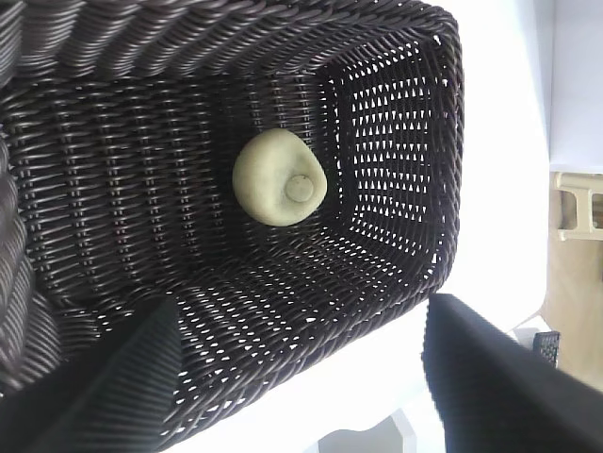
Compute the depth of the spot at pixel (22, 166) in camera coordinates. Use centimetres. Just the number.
23.7
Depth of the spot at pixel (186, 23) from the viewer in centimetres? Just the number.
20.1
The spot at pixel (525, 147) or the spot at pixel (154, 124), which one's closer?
spot at pixel (154, 124)
